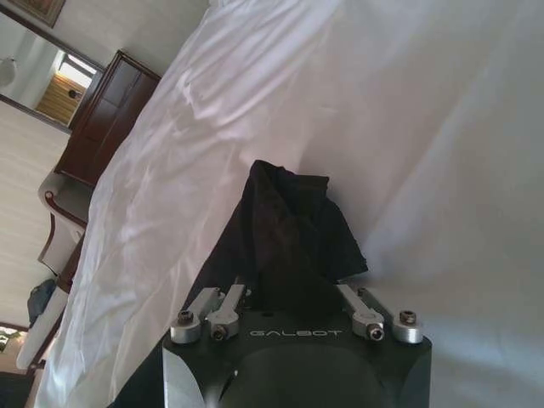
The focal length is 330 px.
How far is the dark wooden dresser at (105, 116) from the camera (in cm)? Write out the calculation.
Physical span ≈ 115.4 cm
Opposite edges: (69, 177), (138, 62)
Span in the image = √((138 − 69)² + (177 − 62)²) = 134 px
Distance from the camera = focal length × physical span ÷ span in the image = 330 × 115.4 ÷ 134 = 284.2 cm
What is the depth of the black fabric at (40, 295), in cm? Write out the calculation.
Physical span ≈ 42.6 cm
Opposite edges: (29, 318), (48, 280)
Span in the image = √((48 − 29)² + (318 − 280)²) = 42 px
Distance from the camera = focal length × physical span ÷ span in the image = 330 × 42.6 ÷ 42 = 334.7 cm
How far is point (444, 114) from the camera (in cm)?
18.0
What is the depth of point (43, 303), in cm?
319.6
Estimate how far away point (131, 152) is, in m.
1.082
